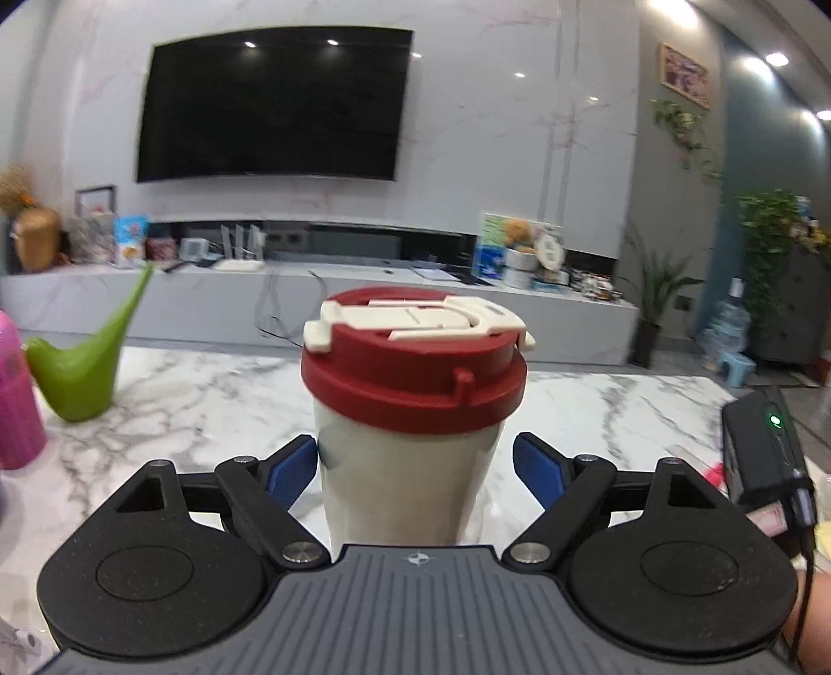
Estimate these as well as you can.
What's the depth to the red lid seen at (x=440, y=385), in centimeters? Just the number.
10.4

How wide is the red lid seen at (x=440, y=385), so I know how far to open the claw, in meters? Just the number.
0.025

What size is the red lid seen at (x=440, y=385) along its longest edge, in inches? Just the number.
2.7

